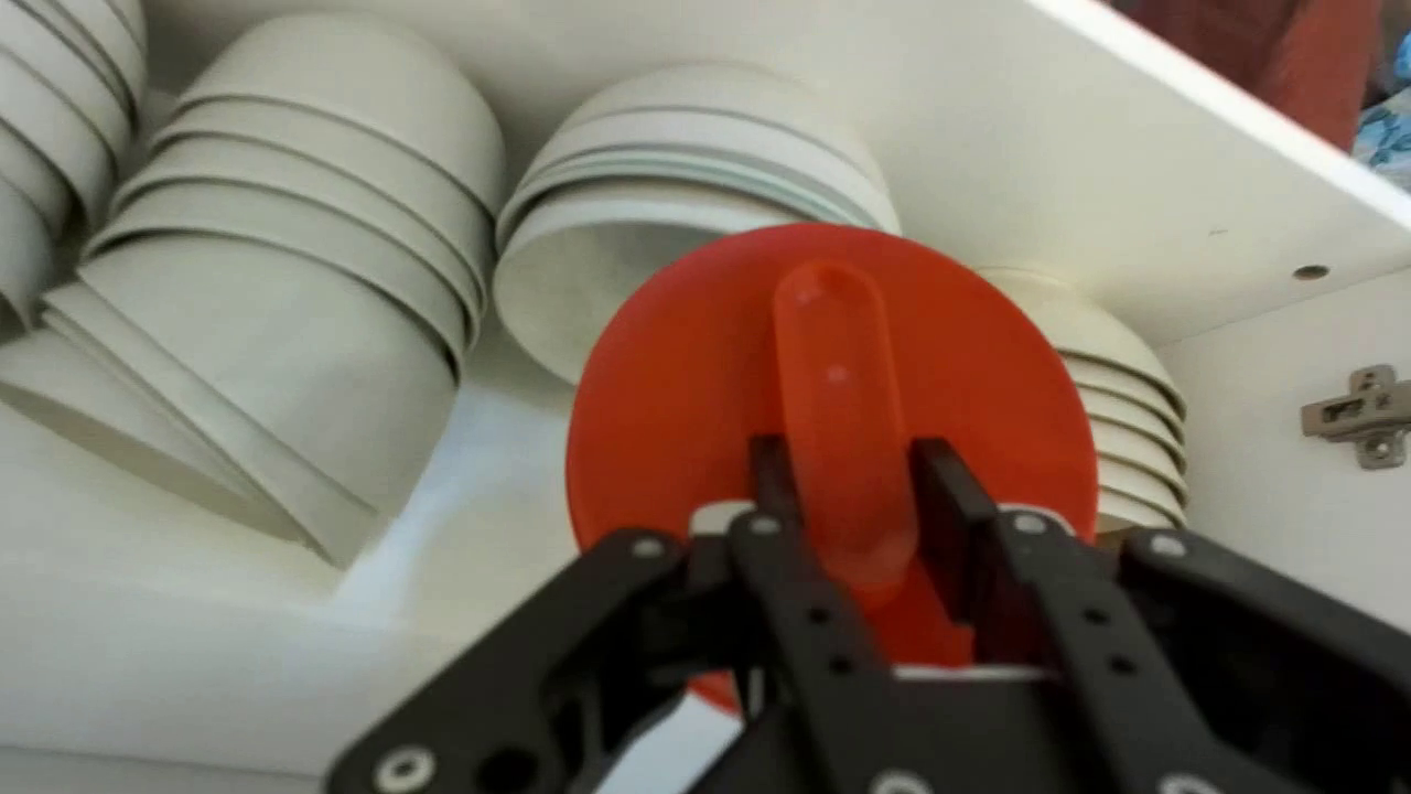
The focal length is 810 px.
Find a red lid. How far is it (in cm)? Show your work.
Position in the image: (816, 334)
Edge pixels: (600, 339), (1092, 523)
Apparent size = sqrt((1092 - 600)^2 + (523 - 339)^2) = 525 px
Real size ≈ 11.2 cm
Depth = focal length * real size / apparent size = 810 * 11.2 / 525 = 17.3 cm
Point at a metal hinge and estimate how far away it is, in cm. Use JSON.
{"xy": [1364, 417], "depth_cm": 37.6}
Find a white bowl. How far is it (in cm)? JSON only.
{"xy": [345, 64], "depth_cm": 31.5}
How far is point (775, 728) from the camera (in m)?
0.09
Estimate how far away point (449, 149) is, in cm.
32.9
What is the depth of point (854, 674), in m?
0.09
